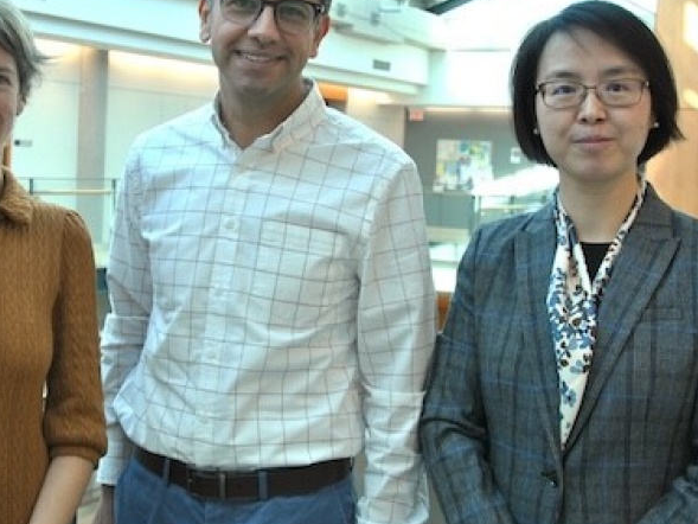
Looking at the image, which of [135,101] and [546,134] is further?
[135,101]

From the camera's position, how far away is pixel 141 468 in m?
1.99

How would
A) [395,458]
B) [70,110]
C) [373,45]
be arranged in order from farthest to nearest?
1. [373,45]
2. [70,110]
3. [395,458]

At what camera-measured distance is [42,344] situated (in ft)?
5.13

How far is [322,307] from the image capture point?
6.20 feet

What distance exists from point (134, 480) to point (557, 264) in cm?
92

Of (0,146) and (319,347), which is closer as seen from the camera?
(0,146)

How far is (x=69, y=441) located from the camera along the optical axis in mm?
1638

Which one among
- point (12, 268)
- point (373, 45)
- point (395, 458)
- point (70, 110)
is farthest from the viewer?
point (373, 45)

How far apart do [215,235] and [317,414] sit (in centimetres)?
39

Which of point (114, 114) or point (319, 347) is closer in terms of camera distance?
point (319, 347)

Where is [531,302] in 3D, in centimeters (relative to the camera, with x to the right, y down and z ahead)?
(31, 7, 175)

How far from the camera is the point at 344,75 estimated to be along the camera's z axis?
66.0ft

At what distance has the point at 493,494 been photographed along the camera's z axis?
176cm

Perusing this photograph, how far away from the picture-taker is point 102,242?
746cm

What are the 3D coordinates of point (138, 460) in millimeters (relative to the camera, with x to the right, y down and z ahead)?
(-421, 396, 2014)

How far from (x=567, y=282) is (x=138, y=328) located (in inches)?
36.0

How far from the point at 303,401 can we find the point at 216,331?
0.69 ft

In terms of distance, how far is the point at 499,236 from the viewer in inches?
73.1

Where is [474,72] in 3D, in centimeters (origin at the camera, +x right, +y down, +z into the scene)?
(282, -425, 2294)

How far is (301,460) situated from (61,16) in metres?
12.0

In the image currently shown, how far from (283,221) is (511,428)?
1.83ft

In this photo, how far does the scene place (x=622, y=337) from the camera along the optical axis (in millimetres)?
1658
